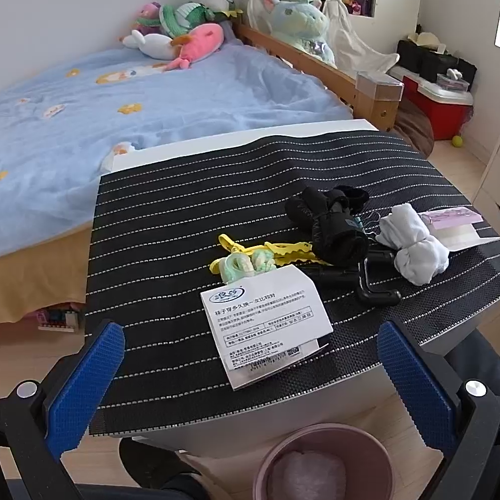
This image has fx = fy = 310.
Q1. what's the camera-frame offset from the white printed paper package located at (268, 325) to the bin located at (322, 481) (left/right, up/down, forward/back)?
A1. 12.4 cm to the right, 40.7 cm down, 26.5 cm forward

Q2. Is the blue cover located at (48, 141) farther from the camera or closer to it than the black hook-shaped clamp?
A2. Farther

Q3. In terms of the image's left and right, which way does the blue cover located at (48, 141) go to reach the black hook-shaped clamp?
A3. Right

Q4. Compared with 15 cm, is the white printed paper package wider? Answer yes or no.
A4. No

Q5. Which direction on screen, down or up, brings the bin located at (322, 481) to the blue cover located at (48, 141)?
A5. Up

